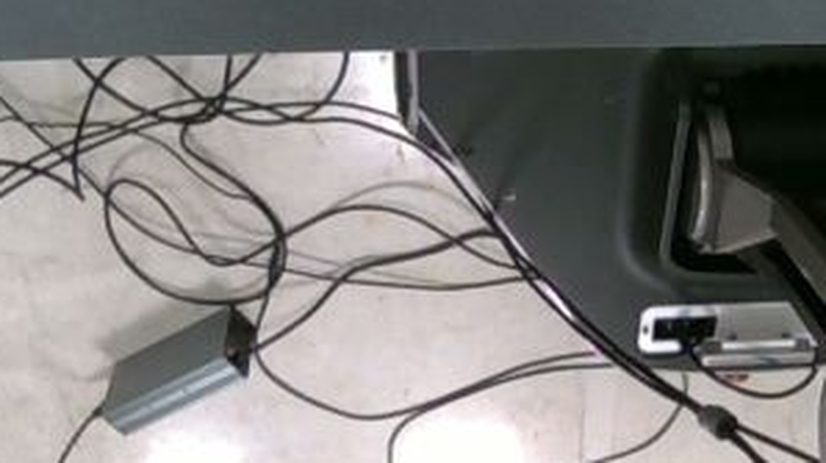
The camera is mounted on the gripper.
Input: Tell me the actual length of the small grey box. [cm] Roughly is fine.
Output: I'd say 22 cm.
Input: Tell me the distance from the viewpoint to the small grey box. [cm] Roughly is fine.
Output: I'd estimate 138 cm.
